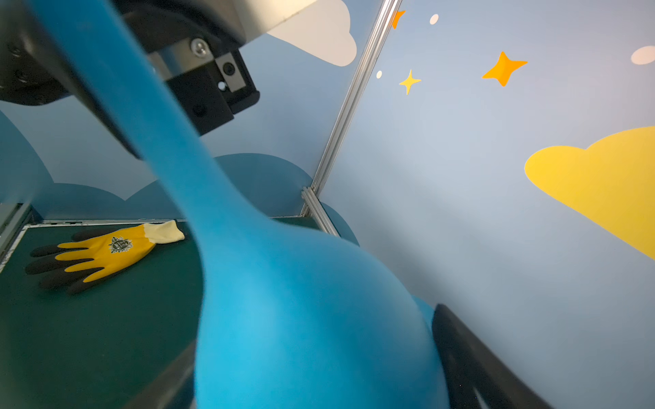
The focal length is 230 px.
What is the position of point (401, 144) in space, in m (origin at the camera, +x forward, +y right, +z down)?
(0.604, 0.193, -0.115)

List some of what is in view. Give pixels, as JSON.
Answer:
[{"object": "bowl", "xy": [305, 301]}]

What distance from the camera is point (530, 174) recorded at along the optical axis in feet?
1.261

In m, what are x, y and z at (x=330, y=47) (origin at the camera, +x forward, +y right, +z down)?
(0.655, 0.007, -0.384)

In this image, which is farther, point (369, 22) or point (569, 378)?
point (369, 22)

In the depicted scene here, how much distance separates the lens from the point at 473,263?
0.449 m

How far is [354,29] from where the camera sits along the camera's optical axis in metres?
0.657

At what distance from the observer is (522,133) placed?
1.301 ft

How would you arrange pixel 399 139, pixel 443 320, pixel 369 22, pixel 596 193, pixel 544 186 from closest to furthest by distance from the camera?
pixel 443 320 < pixel 596 193 < pixel 544 186 < pixel 399 139 < pixel 369 22

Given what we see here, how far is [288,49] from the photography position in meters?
0.612

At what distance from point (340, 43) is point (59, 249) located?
0.788 meters

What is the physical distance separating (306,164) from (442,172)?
0.478 m

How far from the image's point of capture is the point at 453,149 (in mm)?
492

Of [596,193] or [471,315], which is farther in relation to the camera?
[471,315]

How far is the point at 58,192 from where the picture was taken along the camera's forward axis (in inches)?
22.00

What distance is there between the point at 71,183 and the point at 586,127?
3.392 feet

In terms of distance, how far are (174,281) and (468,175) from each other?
681 mm

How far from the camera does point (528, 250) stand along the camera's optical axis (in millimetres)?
381
